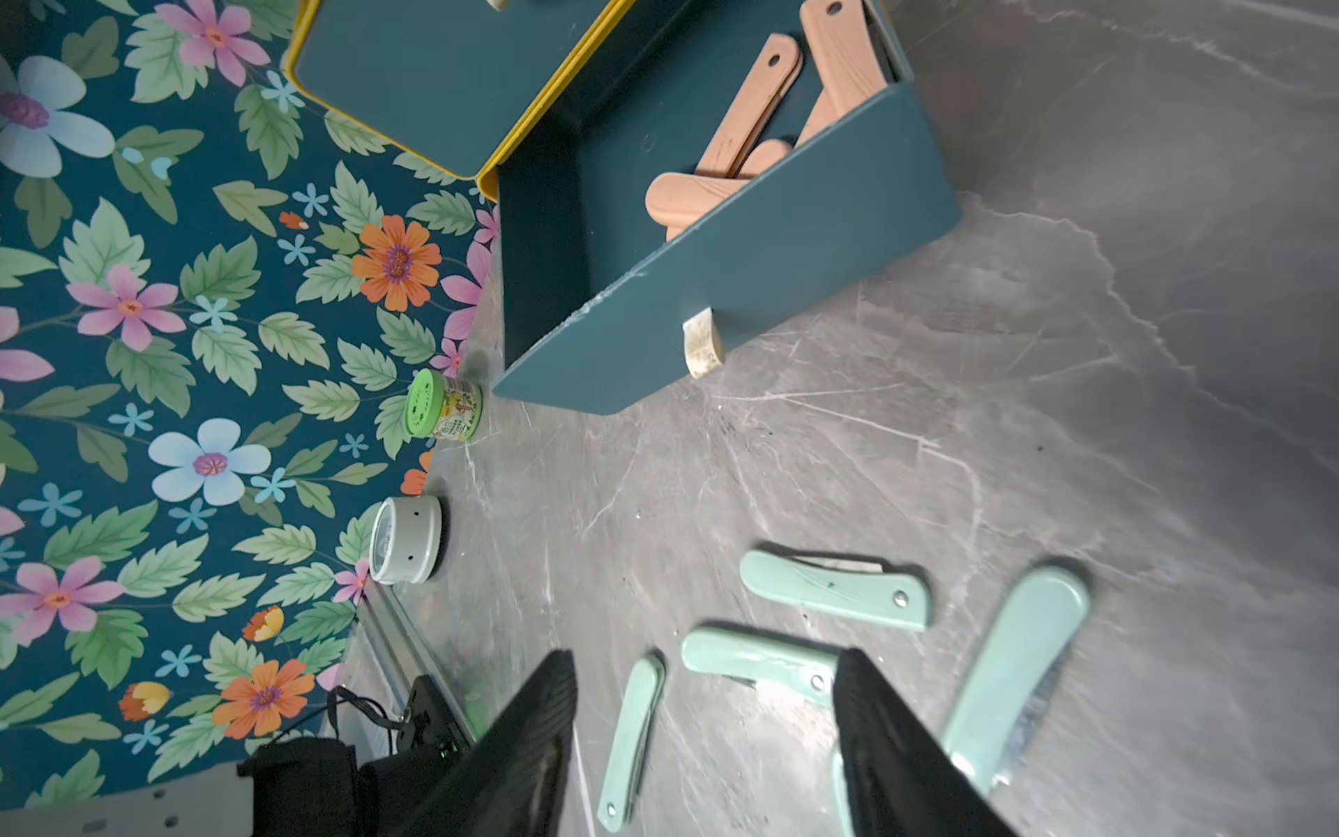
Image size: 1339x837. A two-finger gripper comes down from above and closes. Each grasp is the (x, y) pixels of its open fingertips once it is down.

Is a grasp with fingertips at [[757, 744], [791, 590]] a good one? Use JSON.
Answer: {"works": false, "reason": "blocked"}

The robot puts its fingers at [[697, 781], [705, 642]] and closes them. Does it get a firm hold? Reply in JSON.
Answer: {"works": false, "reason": "finger_hits_object"}

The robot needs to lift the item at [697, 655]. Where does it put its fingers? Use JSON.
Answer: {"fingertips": [[702, 711], [718, 588]]}

